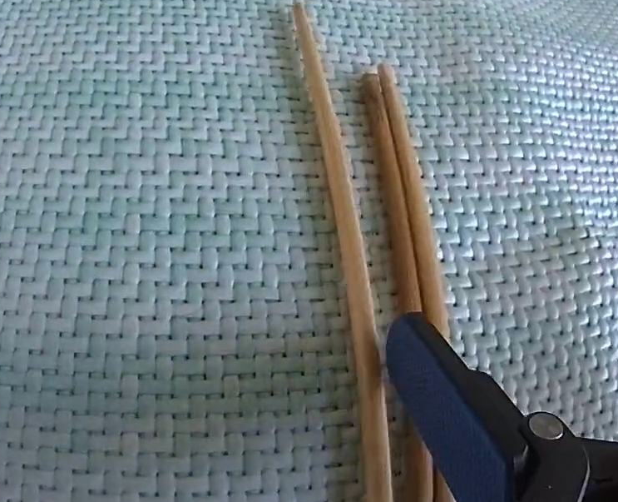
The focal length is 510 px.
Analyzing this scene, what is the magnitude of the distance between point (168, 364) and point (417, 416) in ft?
0.192

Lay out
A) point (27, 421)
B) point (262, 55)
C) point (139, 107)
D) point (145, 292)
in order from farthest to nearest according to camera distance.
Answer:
point (262, 55) → point (139, 107) → point (145, 292) → point (27, 421)

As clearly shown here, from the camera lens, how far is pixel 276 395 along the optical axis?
0.121m

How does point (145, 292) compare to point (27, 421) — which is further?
point (145, 292)

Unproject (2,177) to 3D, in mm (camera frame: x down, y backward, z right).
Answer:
(-19, -123, -84)

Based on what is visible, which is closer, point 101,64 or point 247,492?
point 247,492

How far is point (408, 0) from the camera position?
0.198 metres

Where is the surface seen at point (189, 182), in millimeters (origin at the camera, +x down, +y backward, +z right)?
(-19, -137, -33)

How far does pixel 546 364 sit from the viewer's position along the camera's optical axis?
0.142 m

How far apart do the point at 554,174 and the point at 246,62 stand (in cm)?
11.9

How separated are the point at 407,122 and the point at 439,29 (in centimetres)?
5.5

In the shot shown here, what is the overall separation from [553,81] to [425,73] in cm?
6.6

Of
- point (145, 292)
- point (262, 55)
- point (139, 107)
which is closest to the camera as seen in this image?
point (145, 292)

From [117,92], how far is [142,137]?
0.020 m

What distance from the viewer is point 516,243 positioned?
15.7cm

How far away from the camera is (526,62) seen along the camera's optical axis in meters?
0.195

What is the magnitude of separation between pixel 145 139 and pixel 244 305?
0.056 m

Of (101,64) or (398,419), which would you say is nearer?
(398,419)

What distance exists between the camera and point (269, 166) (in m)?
0.146

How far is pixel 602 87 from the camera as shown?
20.8cm

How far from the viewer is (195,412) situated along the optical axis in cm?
11.4

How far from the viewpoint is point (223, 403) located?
117 mm

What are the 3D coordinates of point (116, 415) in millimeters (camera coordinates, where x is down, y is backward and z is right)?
(39, -109, -42)
